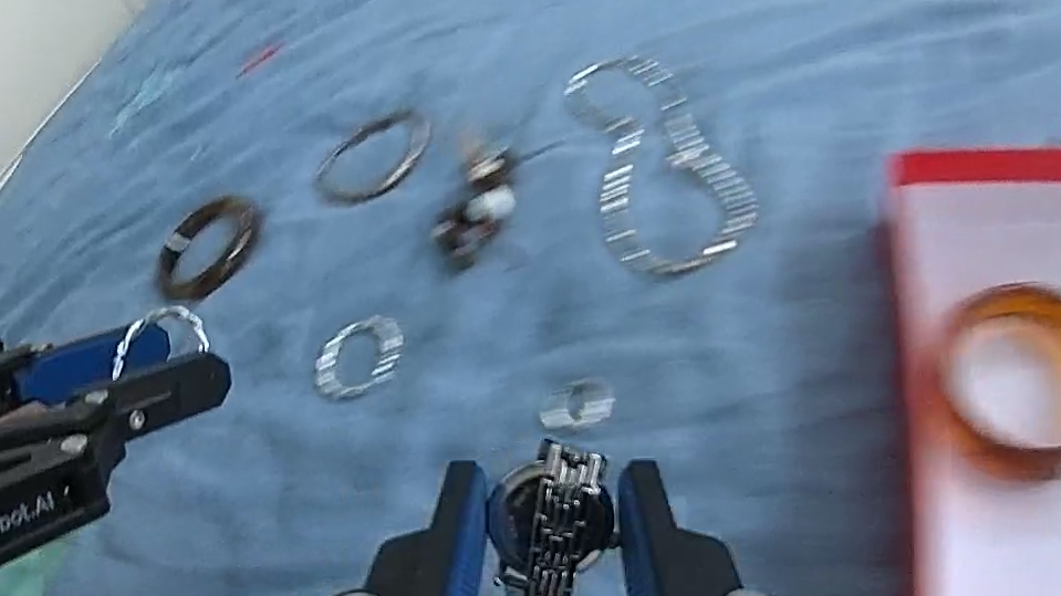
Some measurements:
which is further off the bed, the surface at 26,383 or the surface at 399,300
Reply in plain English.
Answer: The surface at 26,383 is higher.
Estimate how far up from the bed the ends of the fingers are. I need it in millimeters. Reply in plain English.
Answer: I'd estimate 84 millimeters.
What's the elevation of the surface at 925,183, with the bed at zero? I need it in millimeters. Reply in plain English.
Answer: It's 19 millimeters up.
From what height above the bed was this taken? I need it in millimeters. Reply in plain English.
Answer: The camera is at 203 millimeters.
